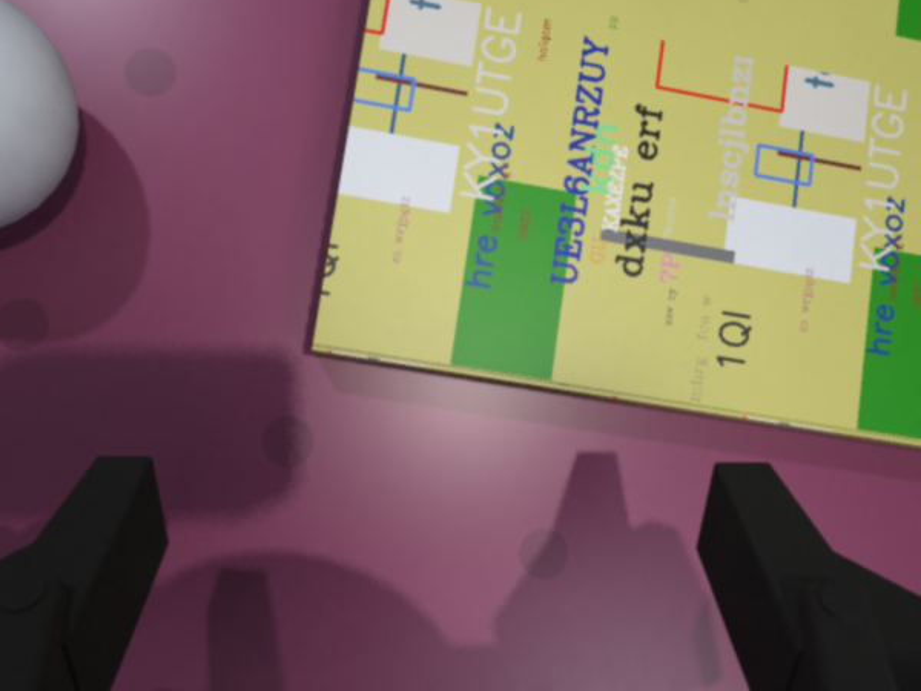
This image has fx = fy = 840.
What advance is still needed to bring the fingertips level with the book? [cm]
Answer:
~5 cm
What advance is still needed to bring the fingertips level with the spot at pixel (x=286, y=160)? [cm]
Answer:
~6 cm
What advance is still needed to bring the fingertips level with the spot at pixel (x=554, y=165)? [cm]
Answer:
~5 cm
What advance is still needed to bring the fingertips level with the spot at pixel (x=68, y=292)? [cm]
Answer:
~4 cm
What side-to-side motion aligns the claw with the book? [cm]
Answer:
Right 4 cm
